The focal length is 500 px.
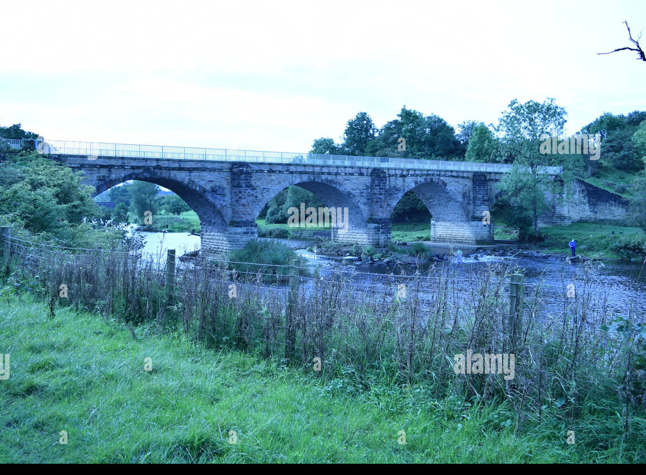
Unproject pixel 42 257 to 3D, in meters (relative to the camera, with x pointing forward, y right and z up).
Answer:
(8.63, -4.92, -0.35)

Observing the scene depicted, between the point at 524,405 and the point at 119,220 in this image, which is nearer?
the point at 524,405

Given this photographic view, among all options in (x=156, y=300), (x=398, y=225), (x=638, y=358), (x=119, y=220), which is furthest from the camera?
(x=398, y=225)

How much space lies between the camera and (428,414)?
4406 mm

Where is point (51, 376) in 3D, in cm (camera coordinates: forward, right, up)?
(476, -263, -134)

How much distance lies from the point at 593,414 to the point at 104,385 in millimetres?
4339

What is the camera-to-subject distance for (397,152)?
5824 centimetres

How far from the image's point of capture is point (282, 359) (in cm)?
568

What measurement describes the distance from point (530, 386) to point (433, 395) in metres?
0.88

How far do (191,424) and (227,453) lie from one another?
477mm

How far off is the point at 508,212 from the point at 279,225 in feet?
72.5

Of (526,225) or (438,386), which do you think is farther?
(526,225)

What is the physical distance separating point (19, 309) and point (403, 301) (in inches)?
211

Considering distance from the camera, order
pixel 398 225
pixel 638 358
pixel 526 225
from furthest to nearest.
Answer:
pixel 398 225 → pixel 526 225 → pixel 638 358

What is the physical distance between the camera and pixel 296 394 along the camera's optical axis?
15.7 ft

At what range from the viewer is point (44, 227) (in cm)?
1282

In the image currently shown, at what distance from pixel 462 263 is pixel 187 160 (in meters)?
15.3

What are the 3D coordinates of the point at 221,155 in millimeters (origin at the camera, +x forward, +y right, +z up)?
(28480, -5821, 4699)

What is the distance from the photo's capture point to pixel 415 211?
54842mm

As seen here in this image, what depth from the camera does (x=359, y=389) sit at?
4963mm

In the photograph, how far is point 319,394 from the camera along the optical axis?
486cm

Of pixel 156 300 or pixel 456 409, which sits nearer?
pixel 456 409
